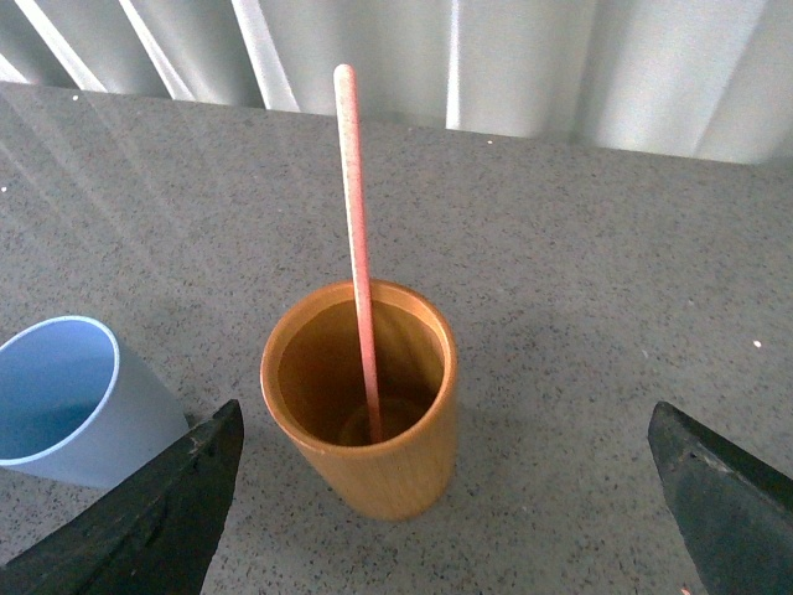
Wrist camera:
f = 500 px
<question>How far is the holder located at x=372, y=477 displaced vertically from the end effector's aim, in the end effector frame?</question>
<answer>down by 9.5 centimeters</answer>
<question>What lateral offset do the fingertips have to make up to be aligned with the blue cup?</question>
<answer>left by 20.7 centimeters</answer>
<question>Do I correct left or right to get aligned with the holder?</question>
<answer>left</answer>
<question>From the fingertips, how far forward (along the gripper axis) is the holder?</question>
<answer>6.5 centimeters</answer>
